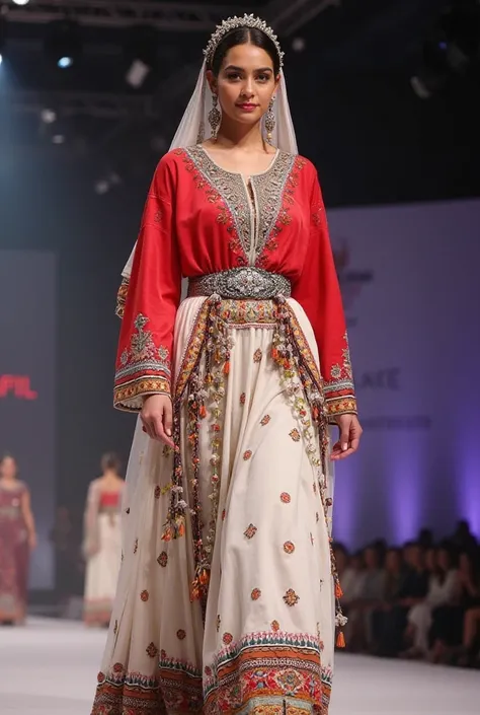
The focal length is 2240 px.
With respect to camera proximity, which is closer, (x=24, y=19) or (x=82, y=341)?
(x=24, y=19)

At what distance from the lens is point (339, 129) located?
1518 cm

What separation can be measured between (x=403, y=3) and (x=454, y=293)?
1.88m

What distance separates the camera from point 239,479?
4594 mm

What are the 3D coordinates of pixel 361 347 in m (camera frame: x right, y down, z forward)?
(0.80, -0.07, 14.79)

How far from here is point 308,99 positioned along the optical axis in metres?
15.4

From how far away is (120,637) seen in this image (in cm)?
492

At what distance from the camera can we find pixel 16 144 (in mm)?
19326

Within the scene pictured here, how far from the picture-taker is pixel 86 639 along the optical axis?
13974 millimetres

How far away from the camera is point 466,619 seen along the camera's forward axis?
10.8 m

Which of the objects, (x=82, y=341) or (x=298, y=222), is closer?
(x=298, y=222)

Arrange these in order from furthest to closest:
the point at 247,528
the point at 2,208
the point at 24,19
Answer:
the point at 2,208, the point at 24,19, the point at 247,528

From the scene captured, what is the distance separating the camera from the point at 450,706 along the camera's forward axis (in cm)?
697

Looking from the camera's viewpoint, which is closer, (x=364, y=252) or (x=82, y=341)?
(x=364, y=252)

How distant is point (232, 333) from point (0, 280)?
15583 mm

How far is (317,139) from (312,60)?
54 cm

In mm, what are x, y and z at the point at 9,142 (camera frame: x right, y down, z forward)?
(-1992, -1857, 19362)

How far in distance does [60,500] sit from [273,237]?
16.6 metres

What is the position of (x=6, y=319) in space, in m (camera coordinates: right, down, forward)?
(-2.12, -0.34, 20.33)

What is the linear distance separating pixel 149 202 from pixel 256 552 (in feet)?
3.21

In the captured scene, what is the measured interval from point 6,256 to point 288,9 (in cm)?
675

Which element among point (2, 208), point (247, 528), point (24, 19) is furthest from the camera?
point (2, 208)

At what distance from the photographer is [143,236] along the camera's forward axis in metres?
5.04
